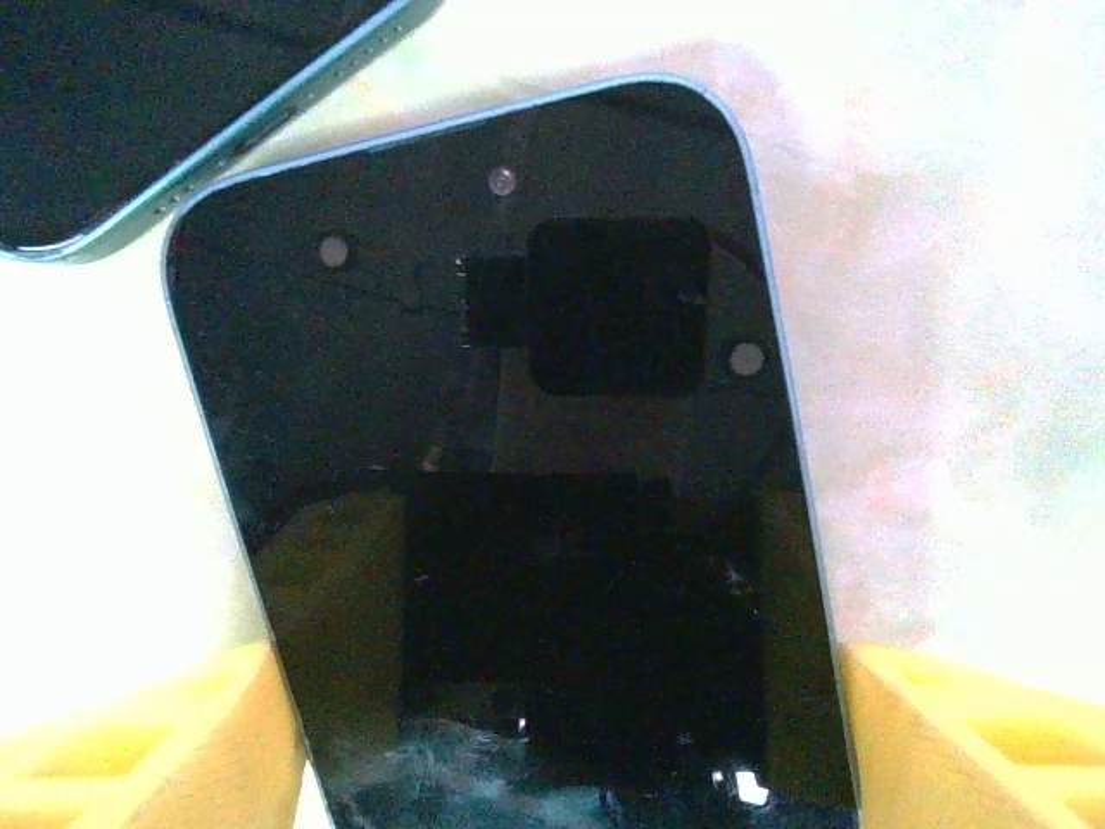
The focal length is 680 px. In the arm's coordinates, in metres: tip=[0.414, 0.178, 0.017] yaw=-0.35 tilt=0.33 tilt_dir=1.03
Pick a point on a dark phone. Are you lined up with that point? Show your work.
Dark phone: at (520, 520)
Where the gripper would land: (569, 679)
Gap right in the picture ≈ -0.006 m
Gap up in the picture ≈ 0.025 m
Picture right, in the arm's axes = (cos(yaw), sin(yaw)) = (cos(-0.35), sin(-0.35)) = (0.939, -0.343)
Picture up, in the arm's axes = (-sin(yaw), cos(yaw)) = (0.343, 0.939)
Move = gap right × picture right + gap up × picture up = -0.006 × (0.939, -0.343) + 0.025 × (0.343, 0.939) = (0.003, 0.026) m
Goal = tip + move = (0.414, 0.178) + (0.003, 0.026) = (0.417, 0.204) m
Length of the move = √(0.003² + 0.026²) = 0.026 m
Lined up (within 0.02 m)? 0.026 ≥ 0.02, so no
